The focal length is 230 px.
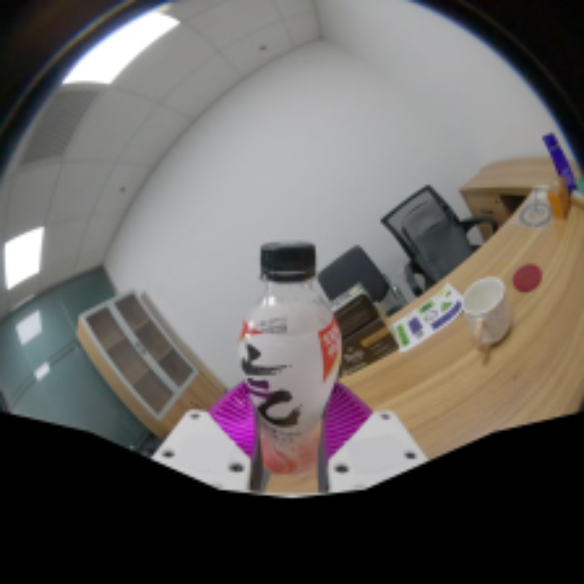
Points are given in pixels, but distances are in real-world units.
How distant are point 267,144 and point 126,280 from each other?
2.09m

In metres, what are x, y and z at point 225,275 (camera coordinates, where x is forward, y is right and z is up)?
(1.874, -0.566, 0.138)

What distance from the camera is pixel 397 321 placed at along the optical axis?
1.881 feet

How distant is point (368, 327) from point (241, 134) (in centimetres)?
176.4

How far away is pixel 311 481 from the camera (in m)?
0.30

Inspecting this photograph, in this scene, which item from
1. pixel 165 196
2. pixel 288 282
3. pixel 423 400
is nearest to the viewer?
pixel 288 282

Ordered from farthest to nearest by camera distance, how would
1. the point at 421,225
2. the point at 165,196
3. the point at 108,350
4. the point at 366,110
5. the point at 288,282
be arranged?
the point at 165,196 > the point at 108,350 > the point at 366,110 > the point at 421,225 > the point at 288,282

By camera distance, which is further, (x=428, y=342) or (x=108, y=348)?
(x=108, y=348)

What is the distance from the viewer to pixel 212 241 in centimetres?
180.2

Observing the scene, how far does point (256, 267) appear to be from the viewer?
1804mm

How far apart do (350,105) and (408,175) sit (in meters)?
0.71

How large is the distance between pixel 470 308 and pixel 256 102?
1.99m

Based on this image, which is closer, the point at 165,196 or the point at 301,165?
the point at 301,165

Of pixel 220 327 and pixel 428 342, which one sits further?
pixel 220 327

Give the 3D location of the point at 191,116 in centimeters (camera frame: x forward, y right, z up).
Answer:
(137.7, -88.0, 153.1)

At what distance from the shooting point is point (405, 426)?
291mm

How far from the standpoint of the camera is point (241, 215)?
1.69 meters

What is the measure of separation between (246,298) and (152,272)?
1.08 metres

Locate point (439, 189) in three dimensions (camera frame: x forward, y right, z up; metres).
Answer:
(1.337, 1.122, 0.781)

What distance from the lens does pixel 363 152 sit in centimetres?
137.9

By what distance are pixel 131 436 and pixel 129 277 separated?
1810 millimetres

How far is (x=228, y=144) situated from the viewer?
1.52 m

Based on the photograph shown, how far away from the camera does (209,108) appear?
141.6cm
